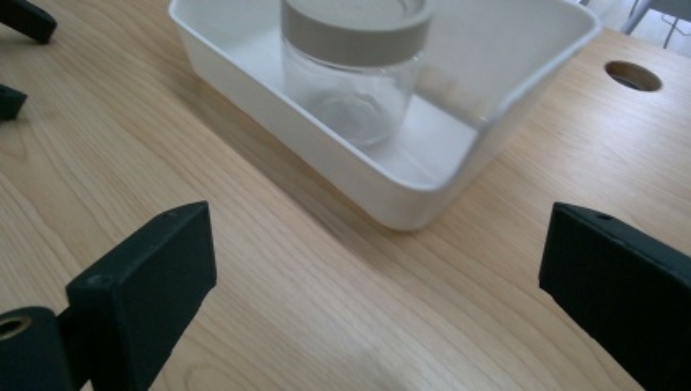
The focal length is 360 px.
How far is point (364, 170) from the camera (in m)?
0.17
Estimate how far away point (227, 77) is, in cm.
22.1
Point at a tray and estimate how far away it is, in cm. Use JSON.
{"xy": [502, 44], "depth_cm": 22.7}
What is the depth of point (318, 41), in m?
0.16
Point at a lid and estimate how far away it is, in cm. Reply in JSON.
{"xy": [356, 33], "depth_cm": 15.7}
